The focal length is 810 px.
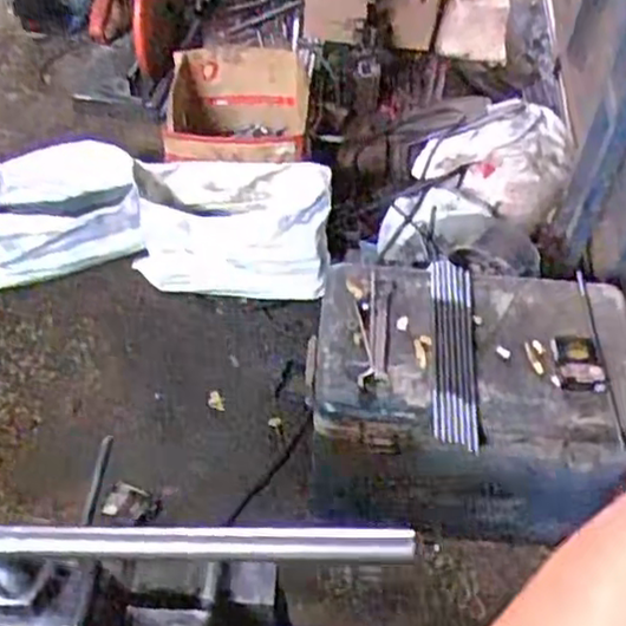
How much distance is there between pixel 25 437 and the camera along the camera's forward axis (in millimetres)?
1577

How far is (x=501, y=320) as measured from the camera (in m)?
1.29

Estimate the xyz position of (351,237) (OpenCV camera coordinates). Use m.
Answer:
(0.087, -0.170, 1.827)

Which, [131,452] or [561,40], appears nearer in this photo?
[131,452]

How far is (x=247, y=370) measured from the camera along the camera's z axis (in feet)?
5.41

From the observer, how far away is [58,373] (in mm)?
1646

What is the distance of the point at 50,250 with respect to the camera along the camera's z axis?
177.5 centimetres

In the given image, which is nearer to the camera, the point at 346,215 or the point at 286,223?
the point at 286,223

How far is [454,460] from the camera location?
125.6 centimetres

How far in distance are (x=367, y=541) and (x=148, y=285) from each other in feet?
4.75

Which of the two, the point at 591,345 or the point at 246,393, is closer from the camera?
the point at 591,345

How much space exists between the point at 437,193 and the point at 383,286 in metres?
0.54

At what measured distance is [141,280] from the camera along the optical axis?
1.83 meters

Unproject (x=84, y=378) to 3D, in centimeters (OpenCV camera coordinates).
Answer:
(-47.0, 13.5, 164.0)

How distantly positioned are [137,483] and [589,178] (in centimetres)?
110.8

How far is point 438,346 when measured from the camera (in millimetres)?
1255

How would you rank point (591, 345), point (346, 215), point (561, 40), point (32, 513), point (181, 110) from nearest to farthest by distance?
point (591, 345), point (32, 513), point (346, 215), point (181, 110), point (561, 40)

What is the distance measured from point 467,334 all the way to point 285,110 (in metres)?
0.98

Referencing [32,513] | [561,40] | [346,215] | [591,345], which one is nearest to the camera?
[591,345]

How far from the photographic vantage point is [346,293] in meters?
1.29

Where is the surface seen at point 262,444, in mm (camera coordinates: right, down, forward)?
(-101, 264, 1607)

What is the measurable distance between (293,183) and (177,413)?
537 millimetres

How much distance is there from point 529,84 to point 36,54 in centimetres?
159.3
